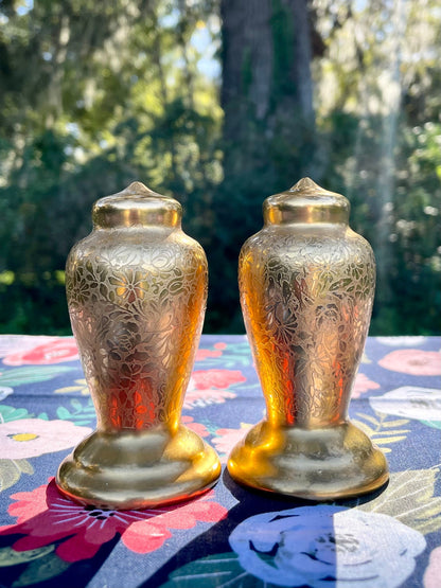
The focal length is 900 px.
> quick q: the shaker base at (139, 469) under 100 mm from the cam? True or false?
false
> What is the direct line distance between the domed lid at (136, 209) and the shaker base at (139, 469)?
80 mm
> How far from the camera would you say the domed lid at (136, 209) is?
278 mm
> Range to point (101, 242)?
275 mm
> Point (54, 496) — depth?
276 mm
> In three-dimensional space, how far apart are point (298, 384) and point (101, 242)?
75 mm
